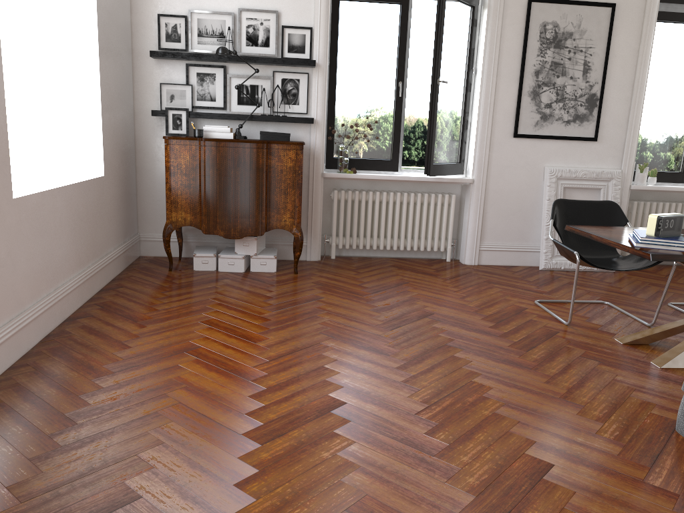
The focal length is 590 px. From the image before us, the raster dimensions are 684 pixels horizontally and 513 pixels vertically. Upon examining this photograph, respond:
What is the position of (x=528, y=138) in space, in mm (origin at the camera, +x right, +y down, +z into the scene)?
(1899, -1336, 6046)

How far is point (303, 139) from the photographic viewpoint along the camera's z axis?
19.2ft

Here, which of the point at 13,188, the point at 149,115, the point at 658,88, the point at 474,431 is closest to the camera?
the point at 474,431

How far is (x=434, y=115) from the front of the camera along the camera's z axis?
221 inches

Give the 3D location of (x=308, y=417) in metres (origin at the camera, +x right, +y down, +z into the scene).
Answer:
(-0.16, 0.69, 2.78)

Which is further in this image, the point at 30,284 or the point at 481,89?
the point at 481,89

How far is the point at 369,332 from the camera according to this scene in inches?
158

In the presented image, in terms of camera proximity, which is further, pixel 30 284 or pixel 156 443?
pixel 30 284

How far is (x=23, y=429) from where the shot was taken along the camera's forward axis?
2.56m

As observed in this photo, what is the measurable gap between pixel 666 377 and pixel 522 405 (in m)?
1.08

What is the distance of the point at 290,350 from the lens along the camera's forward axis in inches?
142

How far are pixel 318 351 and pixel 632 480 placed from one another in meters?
1.84

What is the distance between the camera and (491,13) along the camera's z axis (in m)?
5.72

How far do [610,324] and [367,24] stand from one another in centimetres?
367

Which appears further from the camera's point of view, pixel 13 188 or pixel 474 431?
pixel 13 188

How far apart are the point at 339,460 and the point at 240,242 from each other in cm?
335

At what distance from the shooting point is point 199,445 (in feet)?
8.16

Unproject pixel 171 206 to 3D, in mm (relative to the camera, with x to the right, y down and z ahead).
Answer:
(-1518, -564, 5269)

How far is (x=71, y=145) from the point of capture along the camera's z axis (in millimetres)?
4718

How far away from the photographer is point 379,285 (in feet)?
17.2

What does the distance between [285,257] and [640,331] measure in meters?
3.38

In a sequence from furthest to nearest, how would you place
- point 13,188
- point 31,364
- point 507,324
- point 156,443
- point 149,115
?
point 149,115, point 507,324, point 13,188, point 31,364, point 156,443

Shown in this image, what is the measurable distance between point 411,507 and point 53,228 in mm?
2885
